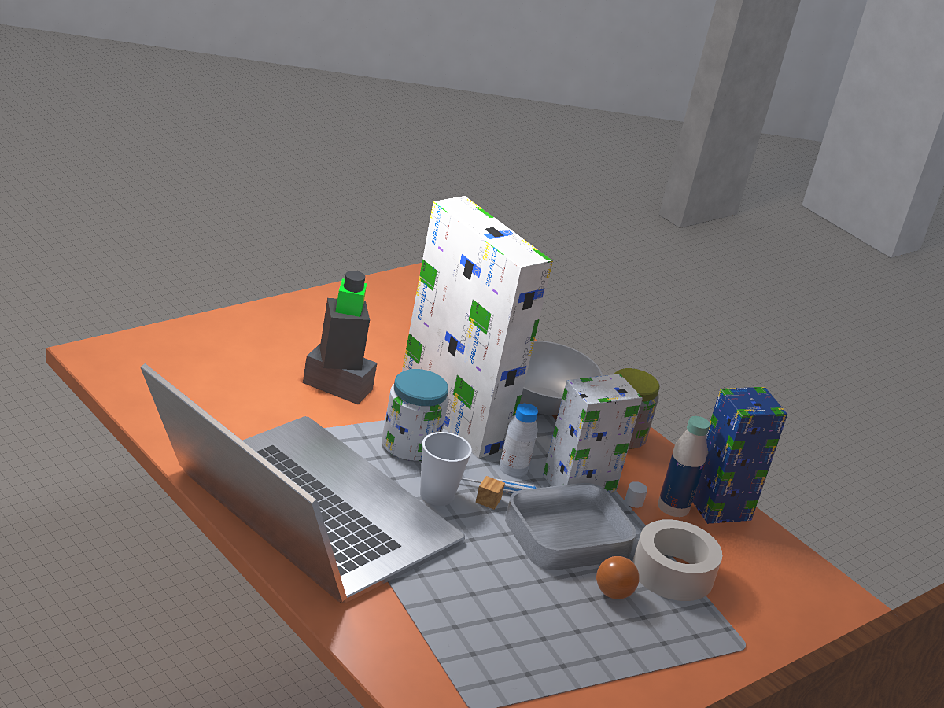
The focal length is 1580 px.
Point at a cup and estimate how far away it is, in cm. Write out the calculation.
Location: (442, 466)
Edges: (442, 505), (448, 432)
Span in the image = √((448 - 442)² + (505 - 432)²) = 73 px
Physical span ≈ 10.0 cm
Distance = focal length · physical span / span in the image = 1580 · 10.0 / 73 = 216.4 cm
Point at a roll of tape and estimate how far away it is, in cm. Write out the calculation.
Location: (673, 573)
Edges: (636, 546), (717, 573)
Span in the image = √((717 - 636)² + (573 - 546)²) = 85 px
Physical span ≈ 11.1 cm
Distance = focal length · physical span / span in the image = 1580 · 11.1 / 85 = 206.3 cm
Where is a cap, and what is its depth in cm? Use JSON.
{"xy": [354, 281], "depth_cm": 227.2}
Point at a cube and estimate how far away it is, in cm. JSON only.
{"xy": [490, 492], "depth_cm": 217.8}
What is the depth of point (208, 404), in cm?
228.3
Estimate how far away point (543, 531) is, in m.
2.16
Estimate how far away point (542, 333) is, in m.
4.02
